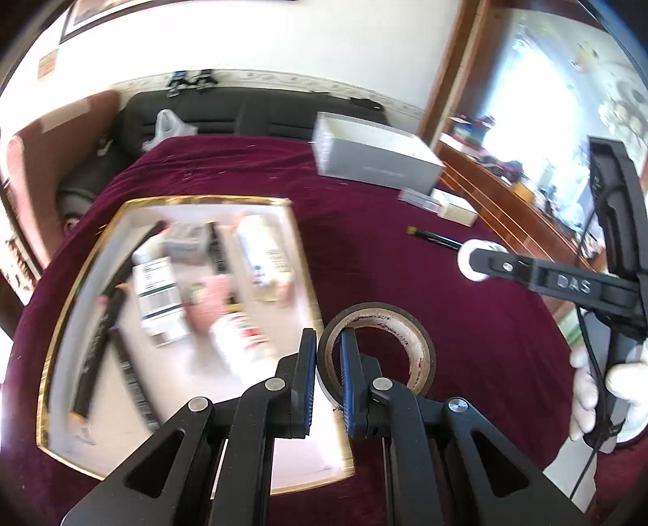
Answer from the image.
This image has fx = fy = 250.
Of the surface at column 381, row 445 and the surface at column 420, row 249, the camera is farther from the surface at column 420, row 249.
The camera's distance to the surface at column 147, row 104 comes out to 36.1 inches.
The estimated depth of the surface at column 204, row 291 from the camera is 7.7 inches.
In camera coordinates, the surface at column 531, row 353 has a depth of 10.7 inches.
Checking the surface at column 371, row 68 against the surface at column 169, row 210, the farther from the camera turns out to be the surface at column 371, row 68.
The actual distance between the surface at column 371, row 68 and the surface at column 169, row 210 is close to 70.0 inches.
